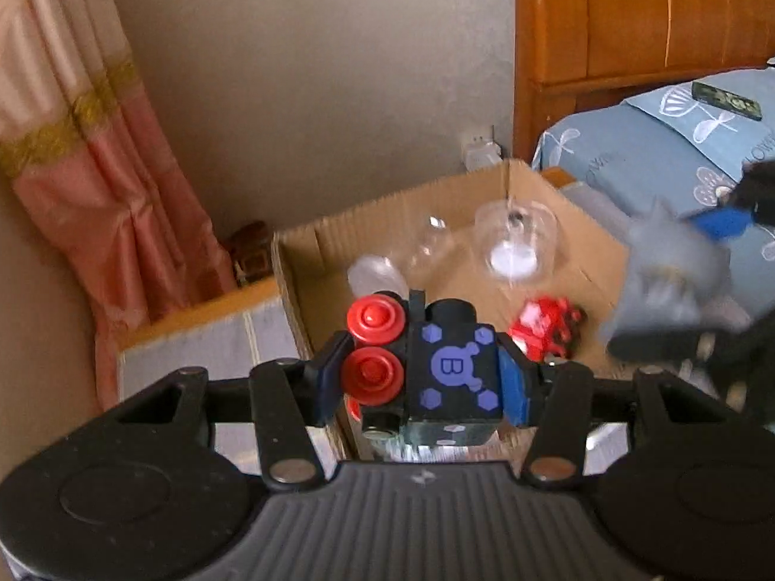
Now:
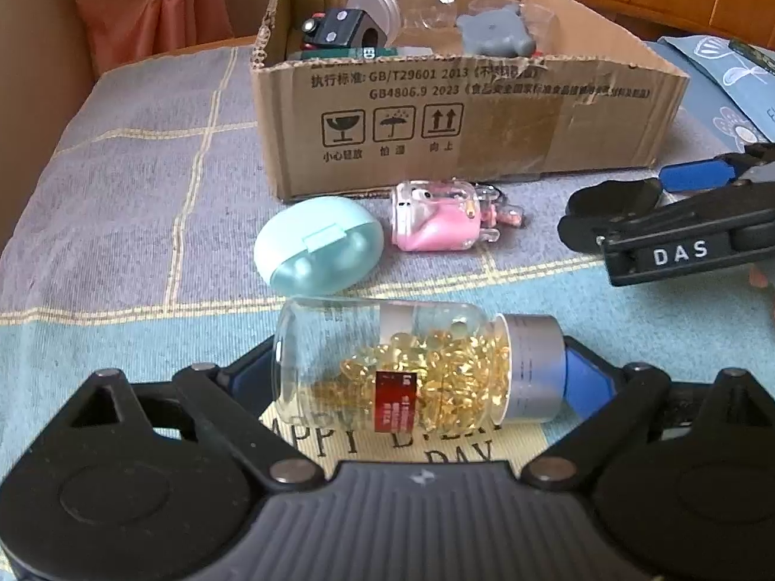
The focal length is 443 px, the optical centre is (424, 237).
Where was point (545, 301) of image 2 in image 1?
hidden
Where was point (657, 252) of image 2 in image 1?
hidden
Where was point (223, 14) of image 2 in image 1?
[195, 203]
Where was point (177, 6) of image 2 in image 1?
[150, 222]
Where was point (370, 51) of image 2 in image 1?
hidden
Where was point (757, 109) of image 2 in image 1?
[732, 162]
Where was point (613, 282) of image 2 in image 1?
hidden
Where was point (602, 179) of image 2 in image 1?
hidden
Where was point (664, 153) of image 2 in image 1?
hidden
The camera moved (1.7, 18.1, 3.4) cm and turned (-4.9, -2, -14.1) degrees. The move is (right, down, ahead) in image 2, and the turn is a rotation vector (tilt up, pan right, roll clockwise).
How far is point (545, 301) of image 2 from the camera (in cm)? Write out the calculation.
Same point in image 1: hidden, so can't triangulate
Depth by eye ≈ 20.1 cm
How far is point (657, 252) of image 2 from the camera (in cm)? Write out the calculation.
Same point in image 1: hidden, so can't triangulate
Depth by eye ≈ 14.7 cm
